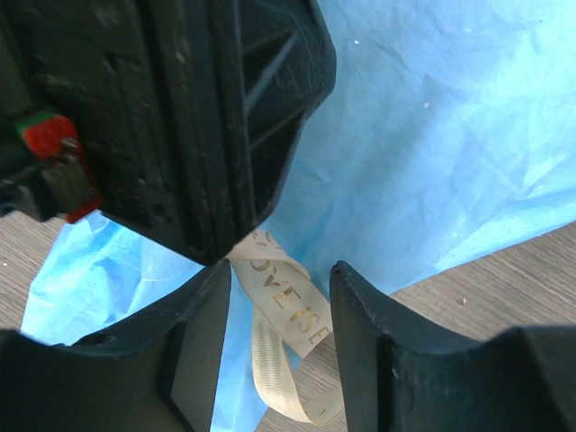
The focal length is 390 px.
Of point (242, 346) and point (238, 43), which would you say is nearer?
point (238, 43)

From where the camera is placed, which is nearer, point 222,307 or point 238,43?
point 238,43

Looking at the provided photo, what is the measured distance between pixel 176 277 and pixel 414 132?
0.110 meters

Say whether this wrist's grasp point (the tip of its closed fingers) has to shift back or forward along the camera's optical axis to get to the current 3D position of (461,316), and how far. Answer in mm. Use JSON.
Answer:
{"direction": "forward", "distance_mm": 55}

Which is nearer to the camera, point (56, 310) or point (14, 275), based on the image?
point (56, 310)

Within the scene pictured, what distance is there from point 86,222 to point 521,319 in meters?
0.226

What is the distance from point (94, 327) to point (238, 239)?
0.467ft

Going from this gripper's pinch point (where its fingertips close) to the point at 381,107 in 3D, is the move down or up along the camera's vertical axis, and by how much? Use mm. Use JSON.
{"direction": "up", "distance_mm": 57}

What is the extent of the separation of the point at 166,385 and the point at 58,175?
40 mm

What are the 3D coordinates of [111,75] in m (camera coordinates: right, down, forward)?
(-0.023, -0.018, 0.051)

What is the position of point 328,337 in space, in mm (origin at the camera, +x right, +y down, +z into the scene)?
(22, 66, 210)

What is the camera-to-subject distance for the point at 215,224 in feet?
0.199

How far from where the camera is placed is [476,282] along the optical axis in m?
0.201

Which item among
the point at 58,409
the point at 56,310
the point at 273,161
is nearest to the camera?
the point at 58,409

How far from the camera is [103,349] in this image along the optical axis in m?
0.062

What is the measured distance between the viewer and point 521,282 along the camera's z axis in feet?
0.656

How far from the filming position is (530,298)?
20.1 centimetres

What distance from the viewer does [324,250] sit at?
0.146 meters

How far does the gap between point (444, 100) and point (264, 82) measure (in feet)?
0.250

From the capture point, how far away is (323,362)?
0.695 ft

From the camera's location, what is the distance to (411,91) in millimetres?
130

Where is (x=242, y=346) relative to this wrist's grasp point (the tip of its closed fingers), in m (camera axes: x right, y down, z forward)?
(-0.014, 0.033, 0.007)

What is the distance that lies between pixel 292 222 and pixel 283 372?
5.8cm

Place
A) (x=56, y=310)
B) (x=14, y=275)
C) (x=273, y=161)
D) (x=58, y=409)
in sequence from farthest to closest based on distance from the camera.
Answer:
(x=14, y=275), (x=56, y=310), (x=273, y=161), (x=58, y=409)

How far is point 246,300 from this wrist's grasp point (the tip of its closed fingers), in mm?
19

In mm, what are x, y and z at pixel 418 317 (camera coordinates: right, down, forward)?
(30, 24, 90)

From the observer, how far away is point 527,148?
12.3 centimetres
